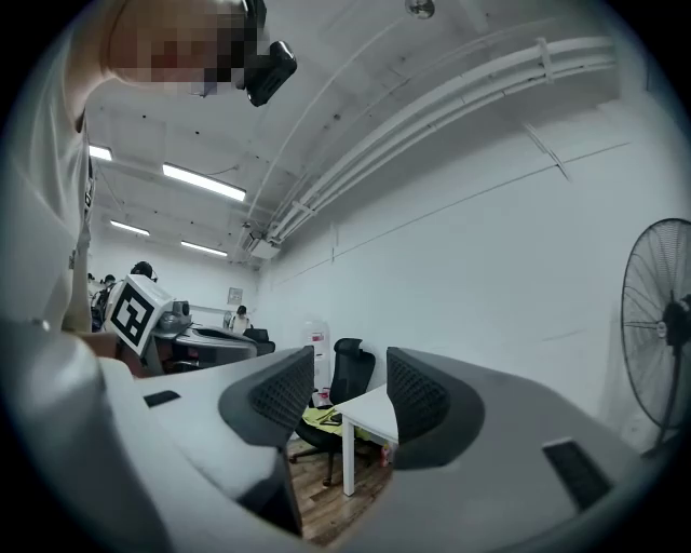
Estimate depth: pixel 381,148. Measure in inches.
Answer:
Pixel 381,148 sits about 51.0 in away.
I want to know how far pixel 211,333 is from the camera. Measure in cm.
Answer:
It's about 18.5 cm away.
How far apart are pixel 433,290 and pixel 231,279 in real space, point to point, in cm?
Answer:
Around 579.3 cm, point to point.
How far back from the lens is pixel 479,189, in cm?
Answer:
That's 100.4 cm.
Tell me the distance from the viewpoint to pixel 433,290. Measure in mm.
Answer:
Maybe 1163 mm.
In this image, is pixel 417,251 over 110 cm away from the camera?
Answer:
yes
